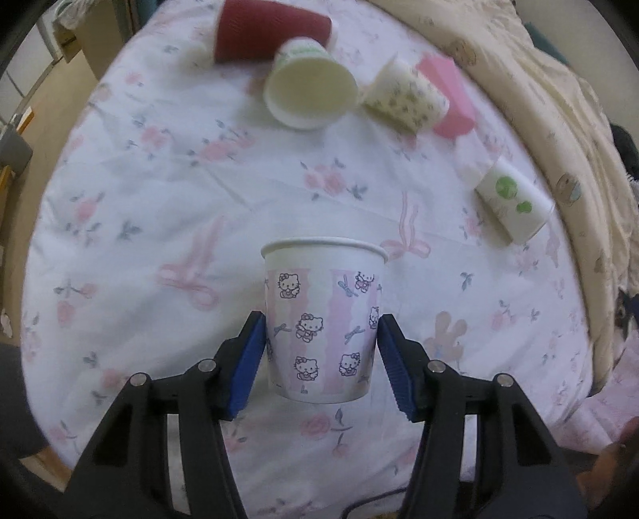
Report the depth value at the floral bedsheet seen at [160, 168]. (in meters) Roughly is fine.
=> ~0.16 meters
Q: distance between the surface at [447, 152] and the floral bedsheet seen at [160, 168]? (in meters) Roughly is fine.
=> ~0.28 meters
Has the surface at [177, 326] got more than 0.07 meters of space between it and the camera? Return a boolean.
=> true
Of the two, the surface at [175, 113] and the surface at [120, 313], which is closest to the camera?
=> the surface at [120, 313]
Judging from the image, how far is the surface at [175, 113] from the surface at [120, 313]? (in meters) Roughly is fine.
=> ~0.18 meters
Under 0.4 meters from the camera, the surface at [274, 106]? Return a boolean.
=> true
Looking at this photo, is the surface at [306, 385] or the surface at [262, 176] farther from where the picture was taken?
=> the surface at [262, 176]
